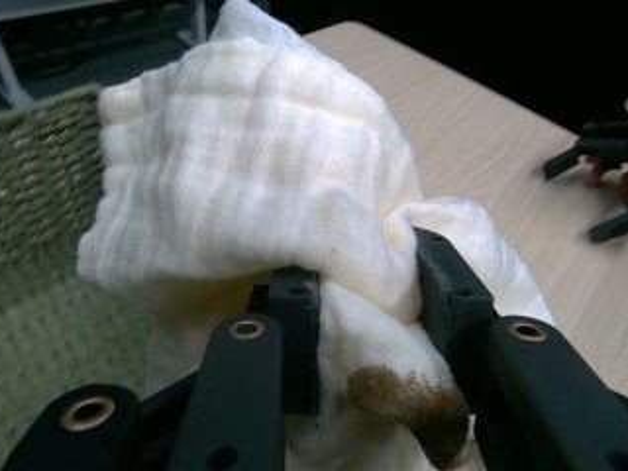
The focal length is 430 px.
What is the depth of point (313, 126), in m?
0.098
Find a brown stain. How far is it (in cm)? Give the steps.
Pixel: (428, 407)
Endpoints: (370, 367), (464, 441)
Apparent span = √((464 - 370)² + (441 - 367)²) = 120 px
Physical span ≈ 2.0 cm
Depth = focal length · physical span / apparent span = 430 · 2.0 / 120 = 7.2 cm
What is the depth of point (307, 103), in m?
0.101
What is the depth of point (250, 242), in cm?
9.0
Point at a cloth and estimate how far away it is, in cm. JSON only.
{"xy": [261, 175], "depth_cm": 9.5}
